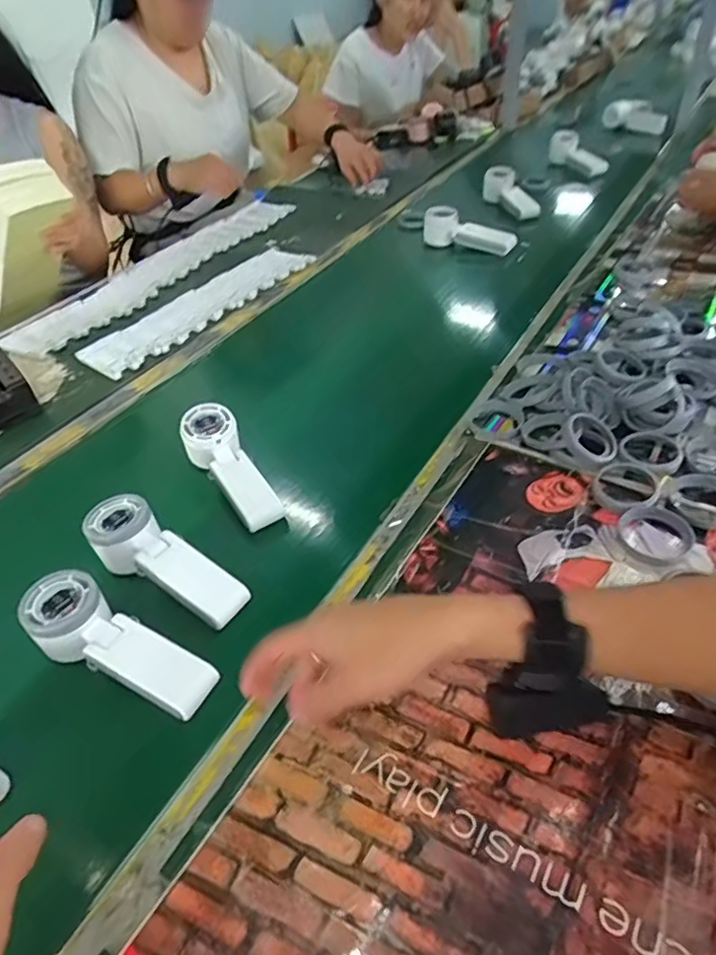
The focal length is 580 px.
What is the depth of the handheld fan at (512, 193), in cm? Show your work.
Opposite edges: (483, 176), (540, 210)
Physical size ≈ 13.2 cm
Apparent size = √((540 - 483)² + (210 - 176)²) = 66 px
Depth = focal length × physical size / apparent size = 580 × 13.2 / 66 = 116.0 cm
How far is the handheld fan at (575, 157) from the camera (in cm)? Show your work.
Opposite edges: (549, 142), (608, 166)
Physical size ≈ 14.4 cm
Apparent size = √((608 - 549)² + (166 - 142)²) = 64 px
Depth = focal length × physical size / apparent size = 580 × 14.4 / 64 = 130.5 cm
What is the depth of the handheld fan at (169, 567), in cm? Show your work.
Opposite edges: (93, 506), (229, 622)
Physical size ≈ 15.8 cm
Apparent size = √((229 - 93)² + (622 - 506)²) = 179 px
Depth = focal length × physical size / apparent size = 580 × 15.8 / 179 = 51.2 cm
